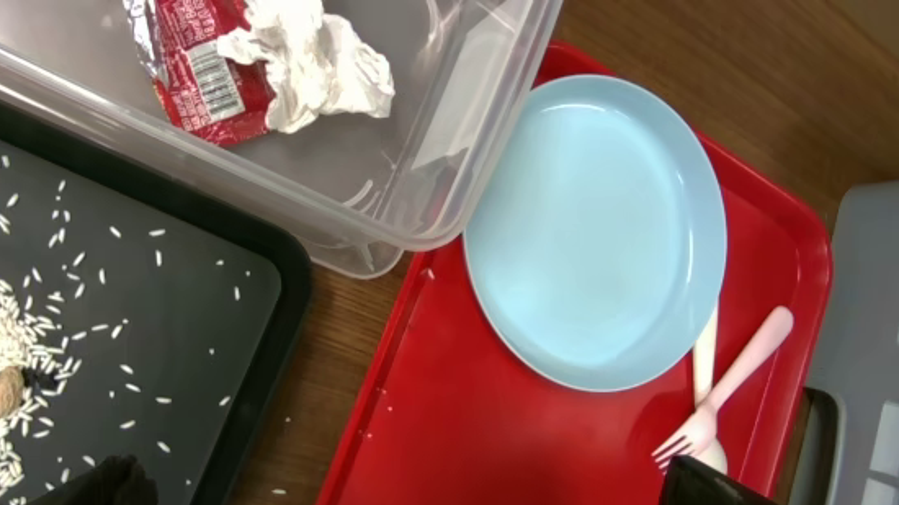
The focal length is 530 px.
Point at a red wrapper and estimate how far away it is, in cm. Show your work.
Position in the image: (216, 95)
Edge pixels: (167, 72), (263, 72)
Size in the image = 263 − 167 = 96 px
True size ≈ 4.2 cm
Distance from the camera = focal length × true size ÷ size in the image = 530 × 4.2 ÷ 96 = 23.2 cm
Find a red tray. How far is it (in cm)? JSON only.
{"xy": [492, 487], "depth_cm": 30.6}
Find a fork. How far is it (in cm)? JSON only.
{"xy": [692, 438], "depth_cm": 32.8}
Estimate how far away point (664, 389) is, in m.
0.347
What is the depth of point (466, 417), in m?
0.301
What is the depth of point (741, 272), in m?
0.369
